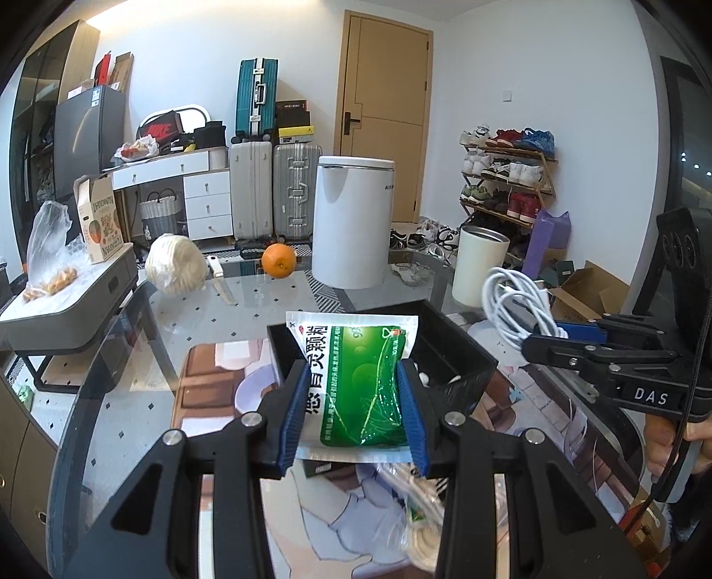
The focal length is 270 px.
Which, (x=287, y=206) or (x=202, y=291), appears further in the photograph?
(x=287, y=206)

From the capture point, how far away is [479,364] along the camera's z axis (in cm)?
22.6

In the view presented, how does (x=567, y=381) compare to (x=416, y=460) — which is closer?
(x=416, y=460)

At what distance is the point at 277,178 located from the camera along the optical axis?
1.714 metres

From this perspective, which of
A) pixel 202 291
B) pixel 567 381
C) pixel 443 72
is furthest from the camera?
pixel 443 72

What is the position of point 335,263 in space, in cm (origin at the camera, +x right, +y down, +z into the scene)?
(-3.3, -5.6, 46.8)

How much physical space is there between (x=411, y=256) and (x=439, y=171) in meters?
2.074

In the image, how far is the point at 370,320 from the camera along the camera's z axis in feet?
0.468

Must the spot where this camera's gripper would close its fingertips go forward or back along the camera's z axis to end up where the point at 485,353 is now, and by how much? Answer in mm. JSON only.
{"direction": "forward", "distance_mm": 92}

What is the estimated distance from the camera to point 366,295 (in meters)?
0.465

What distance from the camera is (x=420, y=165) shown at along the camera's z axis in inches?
97.32

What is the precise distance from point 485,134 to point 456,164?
2.082ft

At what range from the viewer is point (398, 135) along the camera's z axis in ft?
7.412

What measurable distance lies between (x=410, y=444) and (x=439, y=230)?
88.34 inches

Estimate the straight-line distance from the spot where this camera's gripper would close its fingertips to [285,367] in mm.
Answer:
133

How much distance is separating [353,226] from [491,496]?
42.2 centimetres

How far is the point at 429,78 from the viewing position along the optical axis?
199.8 cm

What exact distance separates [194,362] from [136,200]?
224.9cm

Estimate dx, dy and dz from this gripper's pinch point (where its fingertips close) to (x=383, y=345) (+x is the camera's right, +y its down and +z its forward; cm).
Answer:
(1.5, -1.0, 0.2)

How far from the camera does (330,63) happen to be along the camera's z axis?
67.37 inches

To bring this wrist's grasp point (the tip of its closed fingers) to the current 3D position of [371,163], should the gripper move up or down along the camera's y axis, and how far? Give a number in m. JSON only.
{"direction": "up", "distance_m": 0.239}

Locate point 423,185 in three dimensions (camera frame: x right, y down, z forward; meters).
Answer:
(0.703, -1.125, 2.564)

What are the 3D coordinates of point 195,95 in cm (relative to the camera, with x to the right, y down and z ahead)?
(-128.0, -160.9, 147.2)

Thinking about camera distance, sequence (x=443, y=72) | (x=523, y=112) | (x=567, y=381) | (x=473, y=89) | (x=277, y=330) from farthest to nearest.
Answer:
(x=443, y=72) > (x=473, y=89) > (x=523, y=112) > (x=567, y=381) > (x=277, y=330)

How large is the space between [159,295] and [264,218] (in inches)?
61.08

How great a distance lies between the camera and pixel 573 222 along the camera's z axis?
3.893 ft

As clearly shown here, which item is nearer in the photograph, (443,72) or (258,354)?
(258,354)
